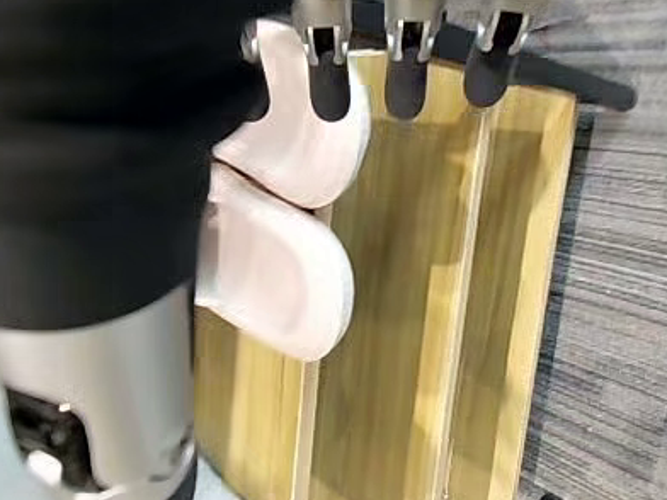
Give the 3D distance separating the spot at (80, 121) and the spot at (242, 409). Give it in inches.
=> Estimated: 14.7 in.
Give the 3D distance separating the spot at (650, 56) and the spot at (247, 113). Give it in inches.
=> Estimated: 27.0 in.
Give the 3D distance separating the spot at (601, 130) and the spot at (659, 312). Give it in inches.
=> Estimated: 8.6 in.
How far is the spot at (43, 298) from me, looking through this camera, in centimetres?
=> 5.6 cm, roughly.
